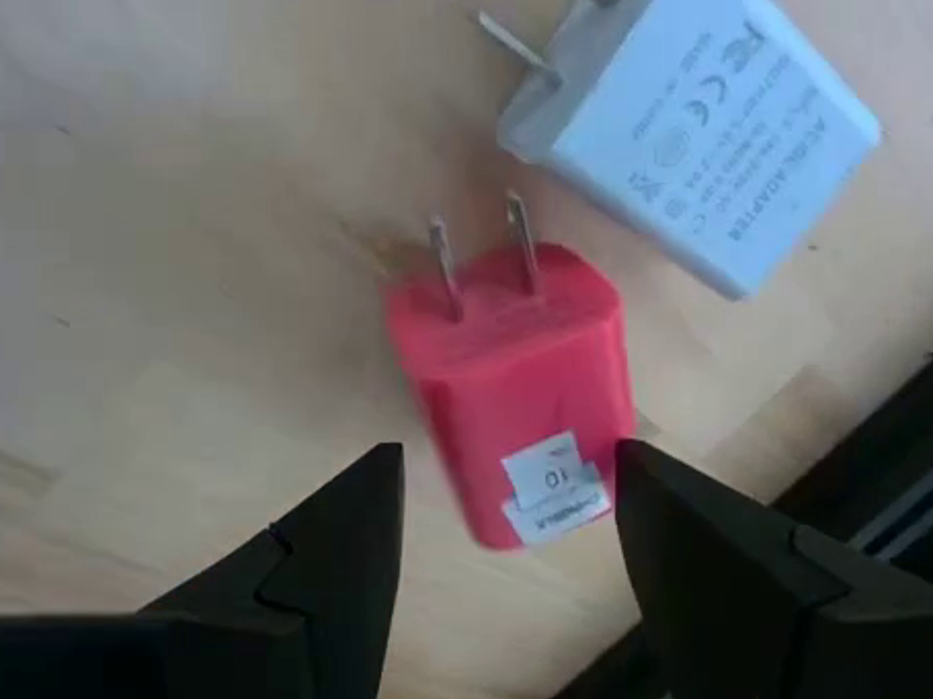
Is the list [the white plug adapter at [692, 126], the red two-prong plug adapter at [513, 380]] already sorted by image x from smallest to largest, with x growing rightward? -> no
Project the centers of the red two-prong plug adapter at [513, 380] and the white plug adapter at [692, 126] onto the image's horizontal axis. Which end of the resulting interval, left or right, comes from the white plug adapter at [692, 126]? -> right
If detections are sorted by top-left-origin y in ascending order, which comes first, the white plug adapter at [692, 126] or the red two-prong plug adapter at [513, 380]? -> the white plug adapter
